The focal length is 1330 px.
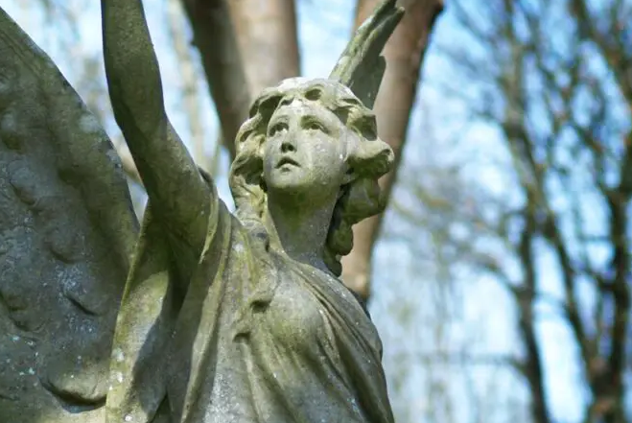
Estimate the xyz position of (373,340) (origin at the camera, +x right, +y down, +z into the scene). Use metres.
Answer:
(0.15, 0.33, 3.38)

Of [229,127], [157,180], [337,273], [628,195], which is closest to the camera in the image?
[157,180]

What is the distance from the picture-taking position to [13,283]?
3370mm

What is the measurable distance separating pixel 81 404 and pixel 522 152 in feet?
30.1

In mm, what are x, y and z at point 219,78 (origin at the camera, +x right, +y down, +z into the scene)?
(-477, -657, 6528)

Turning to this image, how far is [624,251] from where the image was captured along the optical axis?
10.9 metres

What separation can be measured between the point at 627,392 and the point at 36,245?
10.2 meters

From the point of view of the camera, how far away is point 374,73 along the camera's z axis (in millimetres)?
4310

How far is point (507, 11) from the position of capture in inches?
494

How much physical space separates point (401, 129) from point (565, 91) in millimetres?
5201

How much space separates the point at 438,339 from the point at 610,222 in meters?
9.30

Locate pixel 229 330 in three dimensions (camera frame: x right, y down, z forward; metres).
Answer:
(-0.21, 0.28, 3.19)

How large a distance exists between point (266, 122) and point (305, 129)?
19cm

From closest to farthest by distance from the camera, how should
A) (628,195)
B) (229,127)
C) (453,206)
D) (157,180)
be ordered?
(157,180) < (229,127) < (628,195) < (453,206)

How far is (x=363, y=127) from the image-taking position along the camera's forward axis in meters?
3.64

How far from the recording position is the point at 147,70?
2.98 metres

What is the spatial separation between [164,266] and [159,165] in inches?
12.9

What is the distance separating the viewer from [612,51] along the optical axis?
11.5 metres

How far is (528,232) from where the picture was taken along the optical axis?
1215 centimetres

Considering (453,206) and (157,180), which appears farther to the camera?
(453,206)

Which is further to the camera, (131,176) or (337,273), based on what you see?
(131,176)

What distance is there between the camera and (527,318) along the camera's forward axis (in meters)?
12.0

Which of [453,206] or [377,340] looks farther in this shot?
[453,206]
